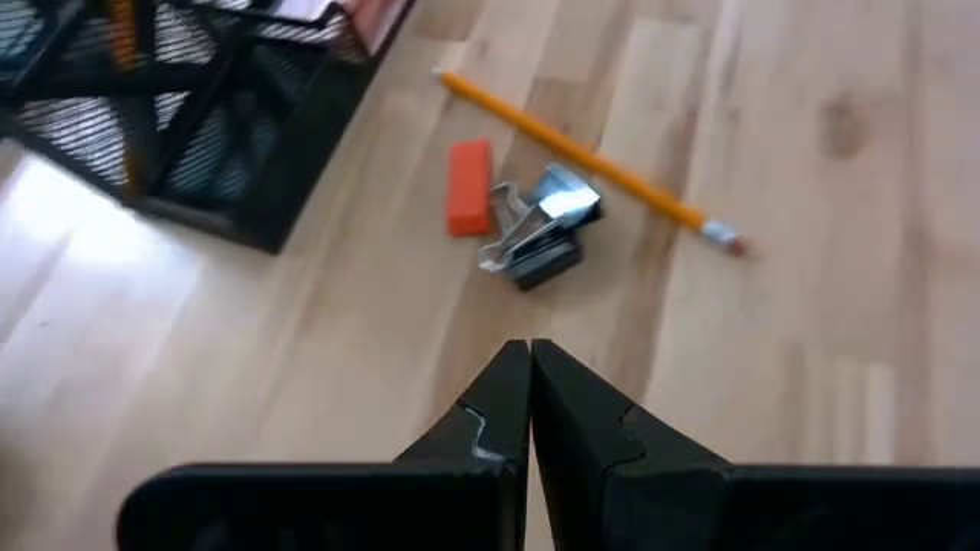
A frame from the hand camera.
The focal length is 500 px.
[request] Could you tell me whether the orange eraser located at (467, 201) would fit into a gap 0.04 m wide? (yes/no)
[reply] Yes.
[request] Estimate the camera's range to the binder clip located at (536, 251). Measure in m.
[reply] 0.213 m.
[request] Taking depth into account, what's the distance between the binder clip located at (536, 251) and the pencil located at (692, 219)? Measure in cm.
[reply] 6.7 cm.
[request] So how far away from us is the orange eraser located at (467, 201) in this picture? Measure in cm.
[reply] 22.8 cm.
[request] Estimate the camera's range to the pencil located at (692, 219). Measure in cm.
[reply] 20.9 cm.
